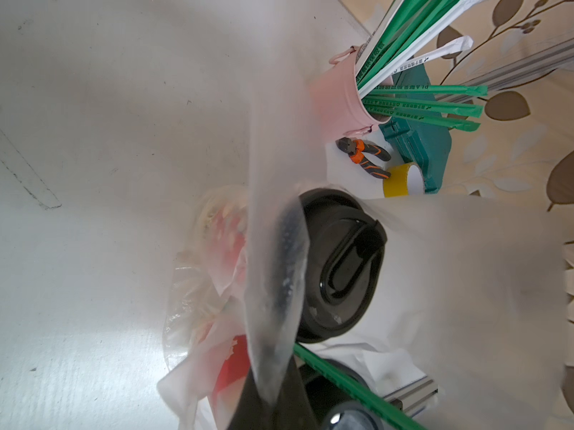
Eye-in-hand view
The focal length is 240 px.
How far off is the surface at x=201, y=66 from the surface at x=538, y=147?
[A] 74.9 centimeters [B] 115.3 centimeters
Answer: A
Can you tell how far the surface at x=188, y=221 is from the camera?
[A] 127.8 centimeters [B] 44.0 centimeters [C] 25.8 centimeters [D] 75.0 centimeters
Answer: C
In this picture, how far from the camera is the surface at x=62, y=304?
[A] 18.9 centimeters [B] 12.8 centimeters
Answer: A
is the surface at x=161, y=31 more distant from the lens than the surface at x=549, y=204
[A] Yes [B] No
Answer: B
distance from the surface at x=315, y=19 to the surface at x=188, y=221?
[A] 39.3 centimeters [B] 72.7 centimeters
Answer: A
